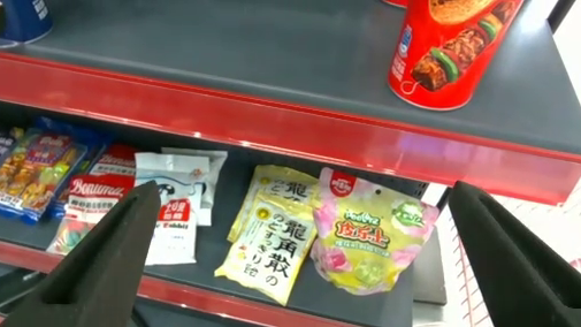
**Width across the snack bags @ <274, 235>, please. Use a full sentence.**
A gripper closing on the snack bags @ <274, 235> needs an opening of about 12 cm.

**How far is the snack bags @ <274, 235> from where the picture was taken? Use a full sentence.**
In this image, the depth of the snack bags @ <274, 235> is roughly 67 cm.

